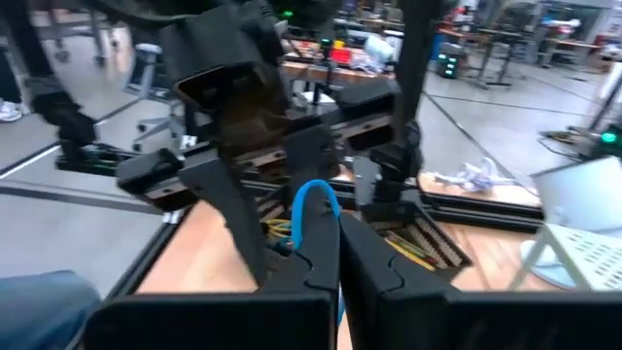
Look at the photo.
I'd like the distance from the camera to the point at [490, 38]. A rough figure will do. Write numbers in words.
five hundred thirty-one centimetres
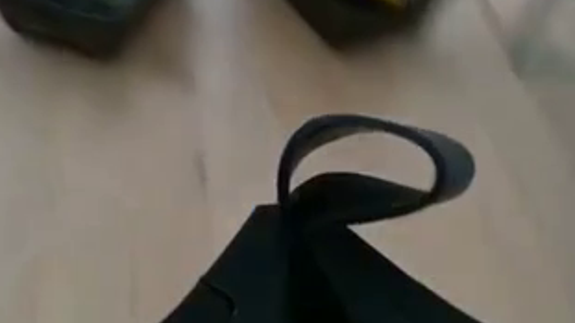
I'd like the distance from the camera to the point at [200, 56]. A rough figure will do. Write numbers in words.
forty-three centimetres
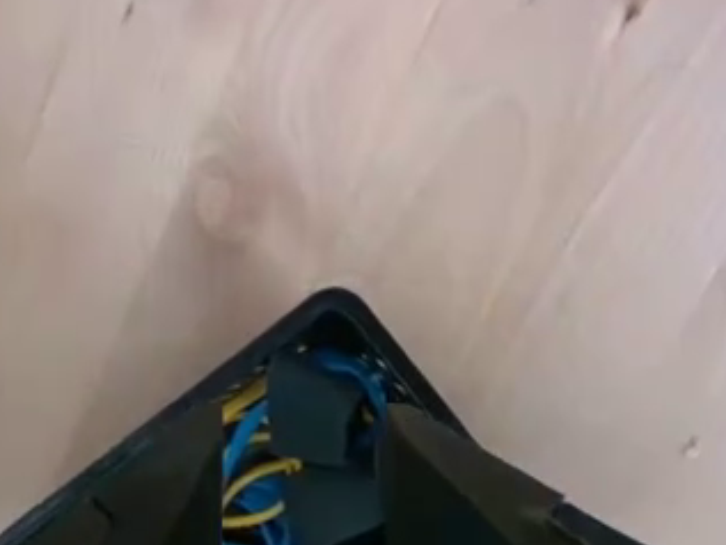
I'd like the distance from the camera to the point at [285, 411]. A rough figure will do. Write numbers in words.
seventeen centimetres
